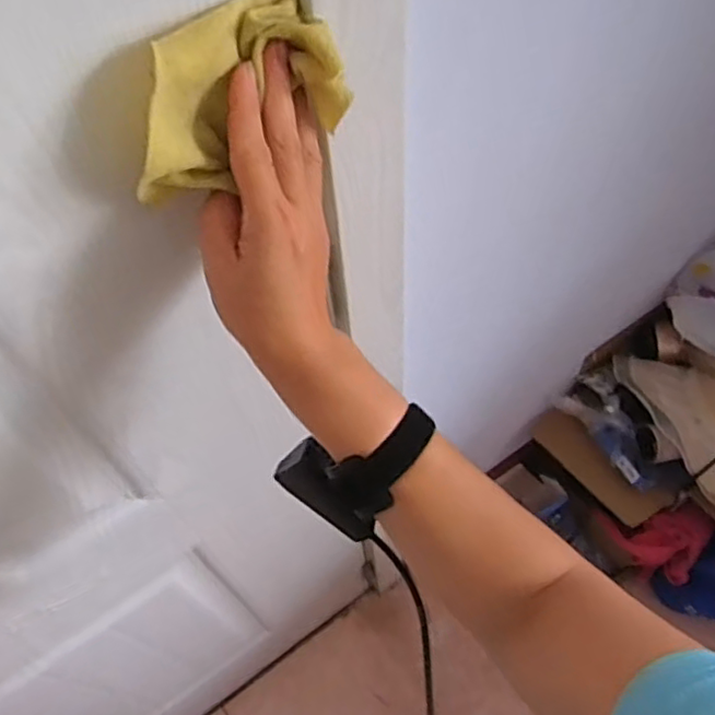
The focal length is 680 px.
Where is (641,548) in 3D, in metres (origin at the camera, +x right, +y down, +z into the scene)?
(0.534, 0.359, 1.245)

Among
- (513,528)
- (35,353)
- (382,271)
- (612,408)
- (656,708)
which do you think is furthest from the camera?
(612,408)

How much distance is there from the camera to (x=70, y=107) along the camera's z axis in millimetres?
320

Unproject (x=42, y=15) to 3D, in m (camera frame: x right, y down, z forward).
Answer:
(-0.131, -0.142, 0.288)

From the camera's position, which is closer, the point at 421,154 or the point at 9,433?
the point at 9,433

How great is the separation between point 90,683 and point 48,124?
2.547ft

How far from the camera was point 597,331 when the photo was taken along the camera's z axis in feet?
3.96

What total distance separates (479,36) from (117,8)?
949 millimetres

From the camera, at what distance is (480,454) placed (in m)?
1.38

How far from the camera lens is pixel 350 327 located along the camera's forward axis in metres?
0.58

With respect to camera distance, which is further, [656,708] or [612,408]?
[612,408]

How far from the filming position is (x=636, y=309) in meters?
1.18

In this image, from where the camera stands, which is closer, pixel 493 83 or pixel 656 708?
pixel 656 708

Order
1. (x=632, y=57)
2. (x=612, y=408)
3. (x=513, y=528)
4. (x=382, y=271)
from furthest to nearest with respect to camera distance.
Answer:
(x=612, y=408)
(x=632, y=57)
(x=382, y=271)
(x=513, y=528)

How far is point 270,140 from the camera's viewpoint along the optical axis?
1.151ft

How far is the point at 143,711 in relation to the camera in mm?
1070

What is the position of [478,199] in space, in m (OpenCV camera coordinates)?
(0.228, -0.295, 1.264)

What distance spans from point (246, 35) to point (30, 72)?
102 mm

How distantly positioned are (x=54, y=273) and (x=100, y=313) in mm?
46

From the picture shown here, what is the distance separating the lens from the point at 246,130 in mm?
343

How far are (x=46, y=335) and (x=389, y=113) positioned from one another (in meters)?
0.25

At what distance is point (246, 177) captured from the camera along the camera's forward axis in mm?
344
